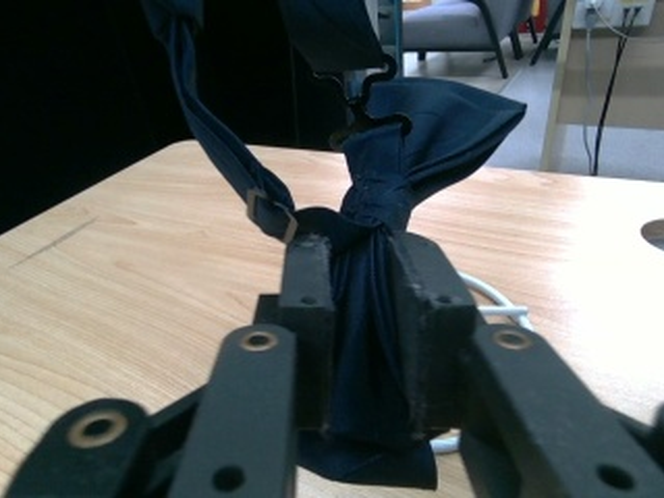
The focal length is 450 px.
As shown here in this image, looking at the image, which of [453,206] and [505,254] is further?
[453,206]

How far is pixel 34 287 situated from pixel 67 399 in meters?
0.141

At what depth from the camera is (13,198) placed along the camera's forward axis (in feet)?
3.406

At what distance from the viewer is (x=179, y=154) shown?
553 mm

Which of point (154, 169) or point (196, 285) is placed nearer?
point (196, 285)

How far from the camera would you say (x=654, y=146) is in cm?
173.6

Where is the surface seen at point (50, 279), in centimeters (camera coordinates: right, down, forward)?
(-22.4, 2.4, 35.3)

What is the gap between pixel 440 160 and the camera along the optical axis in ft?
0.400

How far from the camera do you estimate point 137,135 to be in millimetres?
1266

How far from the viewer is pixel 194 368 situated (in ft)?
0.846

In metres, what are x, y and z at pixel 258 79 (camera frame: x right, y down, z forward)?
(-0.225, -0.515, 1.367)

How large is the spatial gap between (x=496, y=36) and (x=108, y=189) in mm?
2979

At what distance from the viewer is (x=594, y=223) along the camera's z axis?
334 mm

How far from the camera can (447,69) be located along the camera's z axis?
320.4 cm

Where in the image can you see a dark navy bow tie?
[372,208]

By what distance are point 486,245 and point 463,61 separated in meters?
3.469

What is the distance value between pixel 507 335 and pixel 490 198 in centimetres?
32.9

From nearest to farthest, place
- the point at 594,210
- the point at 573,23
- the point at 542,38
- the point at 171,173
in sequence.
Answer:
the point at 594,210, the point at 171,173, the point at 573,23, the point at 542,38
